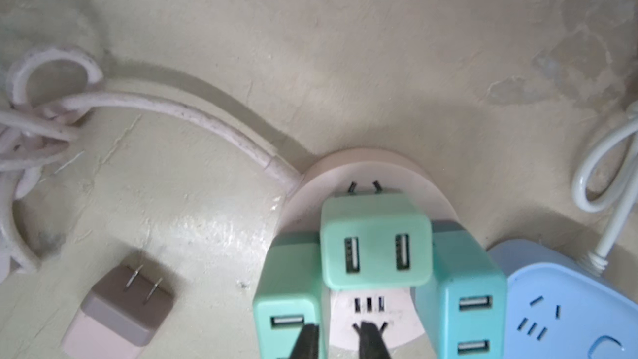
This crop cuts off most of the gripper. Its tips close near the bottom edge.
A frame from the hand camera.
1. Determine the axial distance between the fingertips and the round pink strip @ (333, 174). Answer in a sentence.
To be level with the round pink strip @ (333, 174), the gripper must still advance 0.077 m.
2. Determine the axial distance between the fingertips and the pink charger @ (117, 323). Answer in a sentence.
To be level with the pink charger @ (117, 323), the gripper must still advance 0.063 m.
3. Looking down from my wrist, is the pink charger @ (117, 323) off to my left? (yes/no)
Yes.
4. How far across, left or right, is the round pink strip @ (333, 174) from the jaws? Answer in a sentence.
The left/right gap between the gripper fingers and the round pink strip @ (333, 174) measures 0.001 m to the left.
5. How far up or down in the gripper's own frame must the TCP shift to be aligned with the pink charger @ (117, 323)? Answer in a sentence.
For the arm to point straight at the pink charger @ (117, 323), its up/down shift in gripper coordinates is 0.068 m down.
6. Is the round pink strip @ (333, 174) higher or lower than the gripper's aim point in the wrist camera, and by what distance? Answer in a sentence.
In the end effector frame, the vertical misalignment between the approach axis and the round pink strip @ (333, 174) is 0.010 m up.
